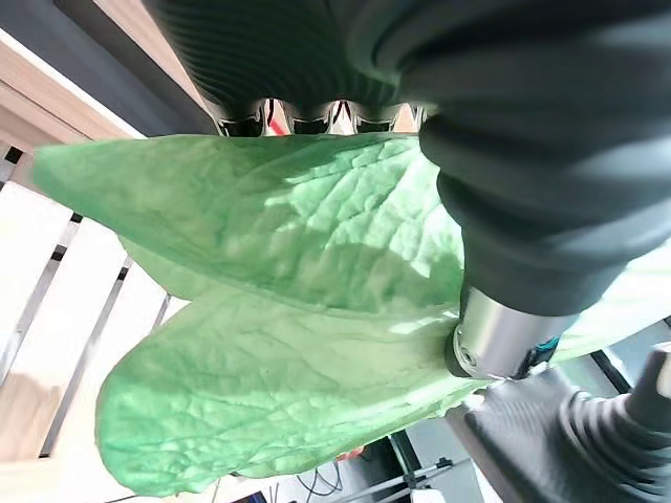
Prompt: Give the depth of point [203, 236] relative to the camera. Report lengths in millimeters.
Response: Looks like 106 millimeters.

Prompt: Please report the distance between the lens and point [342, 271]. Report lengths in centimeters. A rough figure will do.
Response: Somewhere near 11 centimeters.

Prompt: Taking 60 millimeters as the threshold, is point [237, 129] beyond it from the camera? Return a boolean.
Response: True

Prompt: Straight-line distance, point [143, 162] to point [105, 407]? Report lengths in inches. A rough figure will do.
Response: About 3 inches apart.

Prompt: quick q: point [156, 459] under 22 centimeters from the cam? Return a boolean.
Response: True

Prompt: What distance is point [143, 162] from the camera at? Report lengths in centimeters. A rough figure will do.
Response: It's 10 centimeters away.

